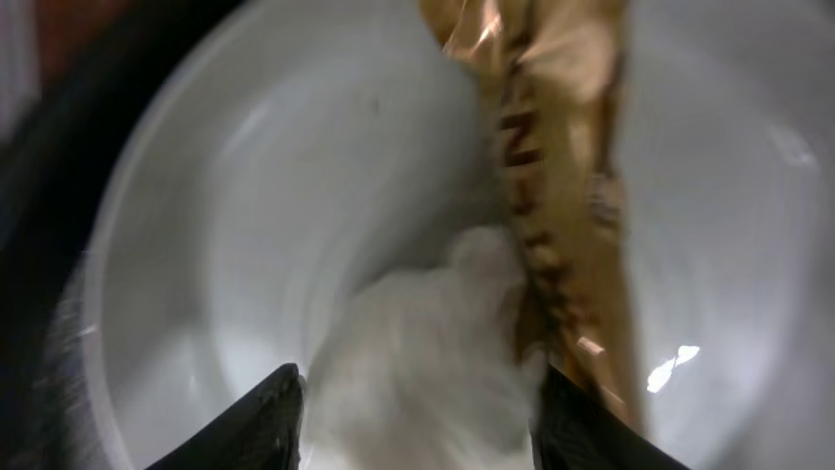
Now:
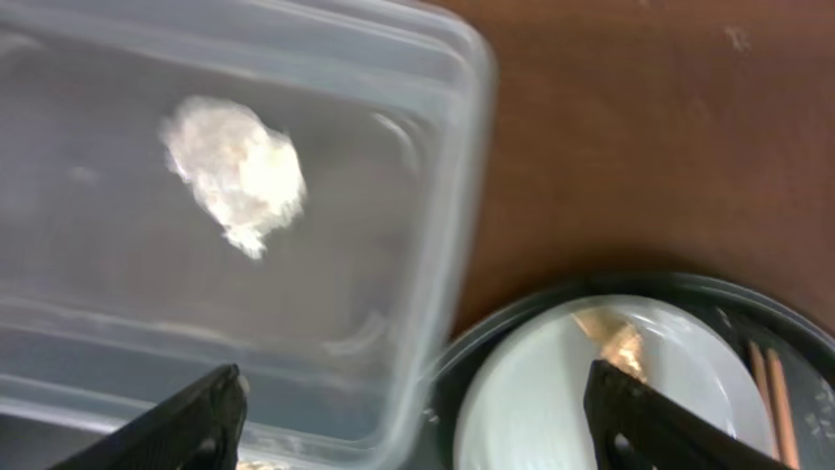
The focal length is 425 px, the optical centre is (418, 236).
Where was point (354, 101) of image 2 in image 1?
out of view
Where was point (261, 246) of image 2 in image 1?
out of view
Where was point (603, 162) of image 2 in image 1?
out of view
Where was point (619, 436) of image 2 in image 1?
on the gripper
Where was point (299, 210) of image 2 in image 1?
out of view
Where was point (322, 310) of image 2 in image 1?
out of view
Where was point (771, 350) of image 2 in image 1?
out of view
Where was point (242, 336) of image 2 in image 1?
out of view
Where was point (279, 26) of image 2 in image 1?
out of view
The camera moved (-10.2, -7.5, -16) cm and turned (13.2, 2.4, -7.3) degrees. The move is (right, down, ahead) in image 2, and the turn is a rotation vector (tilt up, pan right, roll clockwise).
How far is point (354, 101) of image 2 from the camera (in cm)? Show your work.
Match in image 1: out of view, so can't triangulate
Estimated depth: about 26.9 cm
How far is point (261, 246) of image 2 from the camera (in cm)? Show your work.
Match in image 1: out of view, so can't triangulate
Estimated depth: about 26.3 cm
